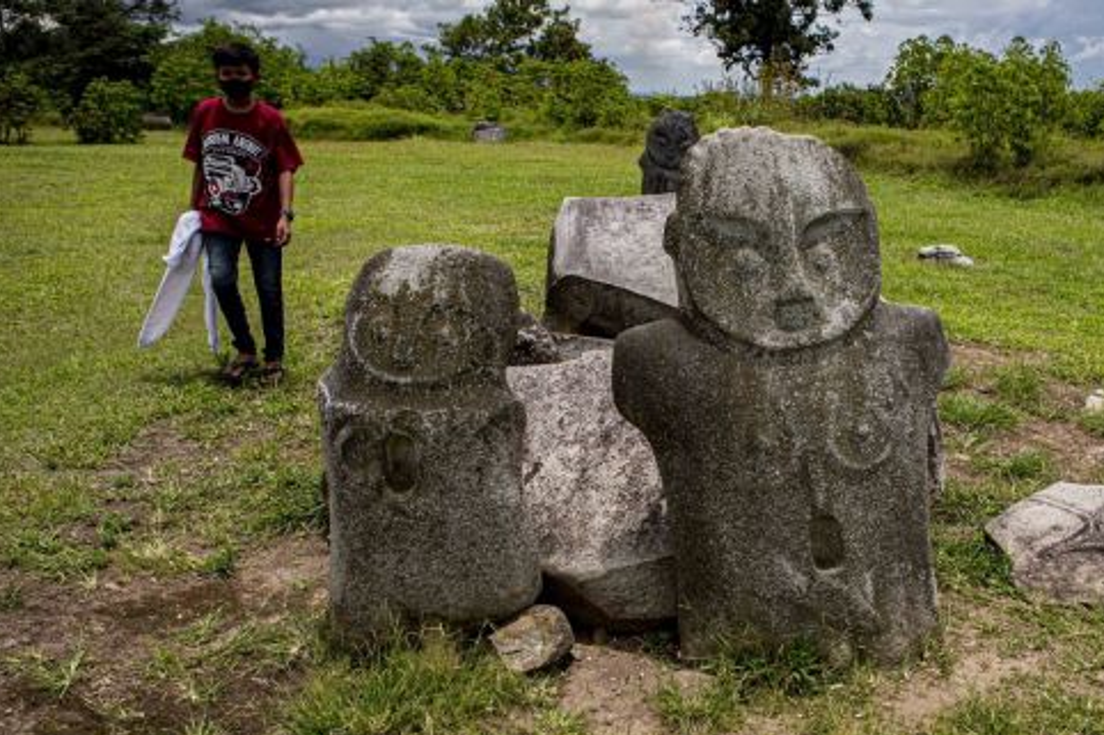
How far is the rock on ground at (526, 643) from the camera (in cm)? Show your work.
Edge pixels: (501, 662), (569, 620)
Real span ≈ 25.7 cm
Span in the image = √((569 − 501)² + (662 − 620)²) = 80 px
Focal length ≈ 1110 px
Distance = focal length × real span ÷ span in the image = 1110 × 25.7 ÷ 80 = 356.6 cm
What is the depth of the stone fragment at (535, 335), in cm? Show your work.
Edge pixels: (522, 311), (522, 365)
Real span ≈ 26.8 cm
Span in the image = 365 − 311 = 54 px
Distance = focal length × real span ÷ span in the image = 1110 × 26.8 ÷ 54 = 550.9 cm
